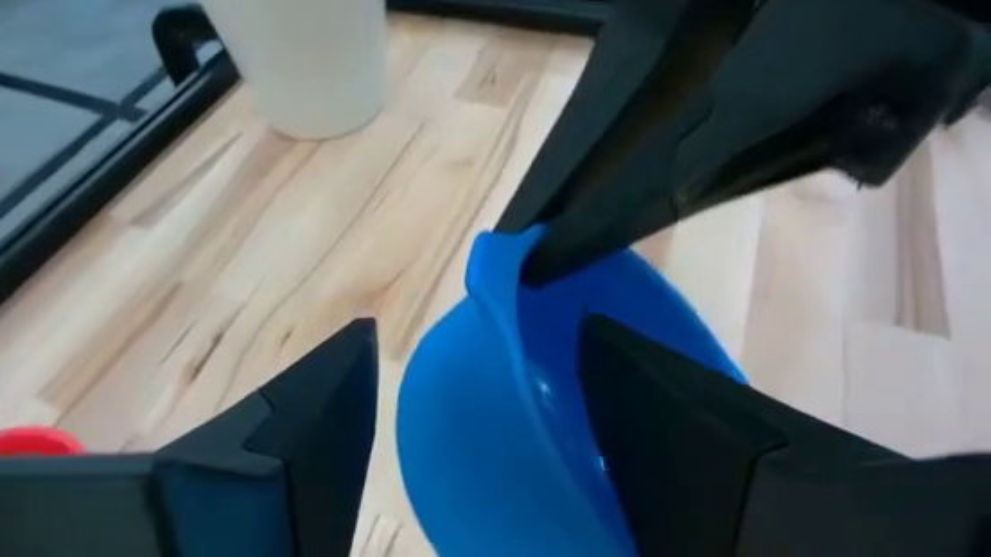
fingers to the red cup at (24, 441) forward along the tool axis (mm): 97
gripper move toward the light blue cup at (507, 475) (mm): right 6; down 21; back 12
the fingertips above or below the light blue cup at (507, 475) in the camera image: above
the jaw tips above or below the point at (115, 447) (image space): above
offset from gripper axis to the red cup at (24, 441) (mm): left 174; down 104
